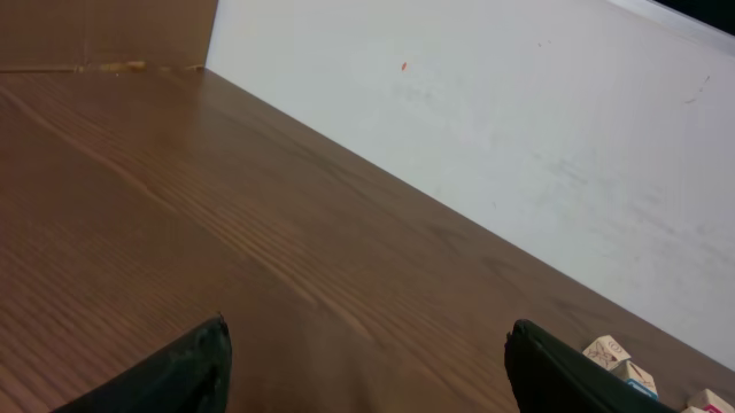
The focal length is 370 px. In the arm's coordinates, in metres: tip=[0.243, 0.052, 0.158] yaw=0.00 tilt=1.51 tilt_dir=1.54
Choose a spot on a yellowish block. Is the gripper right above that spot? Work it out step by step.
Yellowish block: at (605, 353)
Where the gripper would land: below the picture
Gap right in the picture ≈ 0.357 m
Gap up in the picture ≈ 0.212 m
Picture right, in the arm's axes = (cos(yaw), sin(yaw)) = (cos(0.00), sin(0.00)) = (1.000, 0.000)
Picture up, in the arm's axes = (-sin(yaw), cos(yaw)) = (0.000, 1.000)
Move = gap right × picture right + gap up × picture up = 0.357 × (1.000, 0.000) + 0.212 × (0.000, 1.000) = (0.357, 0.212) m
New position = tip + move = (0.243, 0.052) + (0.357, 0.212) = (0.600, 0.264) m
Length of the move = √(0.357² + 0.212²) = 0.415 m
Lined up (within 0.02 m)? 0.415 ≥ 0.02, so no
